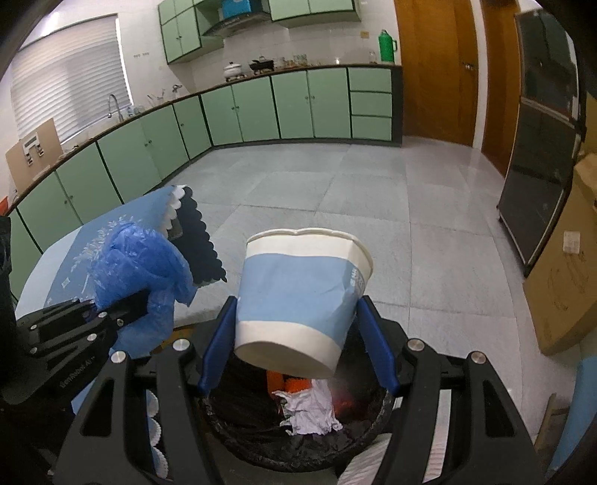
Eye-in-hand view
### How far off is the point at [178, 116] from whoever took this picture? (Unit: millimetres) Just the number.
1855

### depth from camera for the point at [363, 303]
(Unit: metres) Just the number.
0.103

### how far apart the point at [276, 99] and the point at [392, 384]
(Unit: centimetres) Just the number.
230.8

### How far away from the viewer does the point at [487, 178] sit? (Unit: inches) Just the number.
50.8

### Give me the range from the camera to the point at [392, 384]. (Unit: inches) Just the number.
2.4

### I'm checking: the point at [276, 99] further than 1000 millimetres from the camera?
Yes

